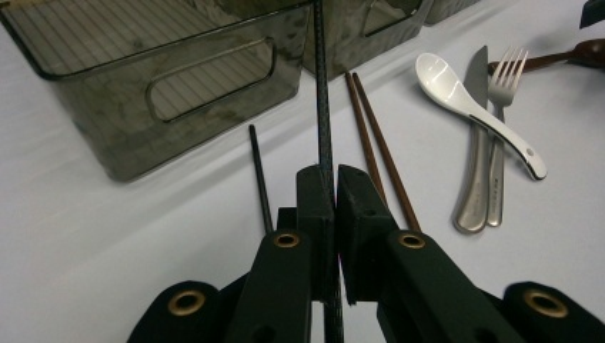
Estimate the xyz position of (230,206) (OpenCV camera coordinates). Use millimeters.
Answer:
(-44, 21, 189)

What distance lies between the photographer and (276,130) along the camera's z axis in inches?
9.02

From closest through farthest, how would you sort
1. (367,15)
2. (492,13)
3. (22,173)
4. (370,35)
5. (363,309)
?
(363,309) < (22,173) < (367,15) < (370,35) < (492,13)

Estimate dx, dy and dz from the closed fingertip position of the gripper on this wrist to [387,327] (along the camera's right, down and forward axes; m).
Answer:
(0.010, 0.029, -0.041)

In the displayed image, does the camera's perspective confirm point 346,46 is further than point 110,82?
Yes

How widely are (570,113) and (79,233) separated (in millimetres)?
394

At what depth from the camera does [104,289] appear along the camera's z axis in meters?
0.154

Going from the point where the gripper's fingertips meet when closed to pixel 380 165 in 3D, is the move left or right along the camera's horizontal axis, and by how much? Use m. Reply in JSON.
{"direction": "right", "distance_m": 0.046}

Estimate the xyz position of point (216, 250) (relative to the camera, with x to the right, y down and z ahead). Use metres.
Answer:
(-0.048, 0.044, 0.172)

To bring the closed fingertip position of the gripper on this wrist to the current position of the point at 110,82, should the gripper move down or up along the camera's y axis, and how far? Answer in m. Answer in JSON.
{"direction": "up", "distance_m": 0.048}

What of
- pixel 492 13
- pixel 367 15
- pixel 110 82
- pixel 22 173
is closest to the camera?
pixel 110 82

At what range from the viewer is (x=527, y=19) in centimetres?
38.1

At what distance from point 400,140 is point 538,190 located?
0.105 metres

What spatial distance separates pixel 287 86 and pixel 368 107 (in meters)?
0.068

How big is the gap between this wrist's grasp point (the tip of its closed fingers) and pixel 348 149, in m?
0.118

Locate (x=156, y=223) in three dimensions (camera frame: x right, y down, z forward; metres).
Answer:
(-0.084, 0.030, 0.177)

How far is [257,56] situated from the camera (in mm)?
277

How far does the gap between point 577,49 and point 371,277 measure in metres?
0.399

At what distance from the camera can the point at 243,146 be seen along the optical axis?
217 millimetres

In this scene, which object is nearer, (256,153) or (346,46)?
(256,153)

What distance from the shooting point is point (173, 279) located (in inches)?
6.32

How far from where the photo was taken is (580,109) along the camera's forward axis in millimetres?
286

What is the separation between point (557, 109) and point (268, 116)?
0.264 m

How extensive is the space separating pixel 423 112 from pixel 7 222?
28.8cm

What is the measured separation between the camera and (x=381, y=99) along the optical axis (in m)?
0.263

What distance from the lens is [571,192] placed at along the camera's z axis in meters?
0.225

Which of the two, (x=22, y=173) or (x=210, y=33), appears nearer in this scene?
(x=210, y=33)
